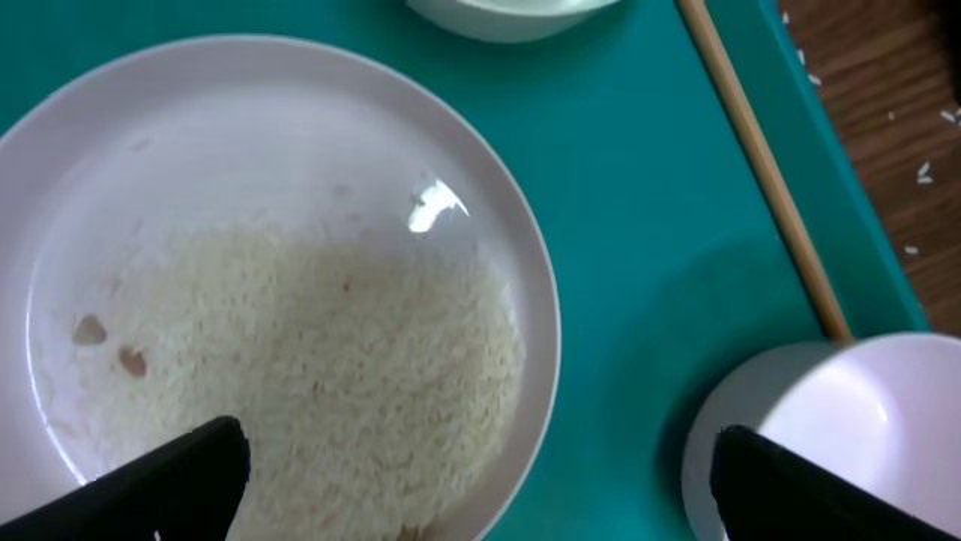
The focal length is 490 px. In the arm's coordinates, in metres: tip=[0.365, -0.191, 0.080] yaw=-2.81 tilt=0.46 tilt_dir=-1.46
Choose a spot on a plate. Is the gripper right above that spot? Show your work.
Plate: at (503, 226)
Spot straight below the gripper: (455, 366)
Error right in the picture ≈ 0.016 m
Error up in the picture ≈ 0.049 m
Picture right, in the arm's axes = (cos(yaw), sin(yaw)) = (cos(-2.81), sin(-2.81)) = (-0.946, -0.326)
Picture up, in the arm's axes = (-sin(yaw), cos(yaw)) = (0.326, -0.946)
Move = error right × picture right + error up × picture up = 0.016 × (-0.946, -0.326) + 0.049 × (0.326, -0.946) = (0.001, -0.052) m
Target = tip + move = (0.365, -0.191) + (0.001, -0.052) = (0.366, -0.243) m
Distance to move = √(0.001² + (-0.052)²) = 0.052 m
Lined up (within 0.02 m)? 0.052 ≥ 0.02, so no
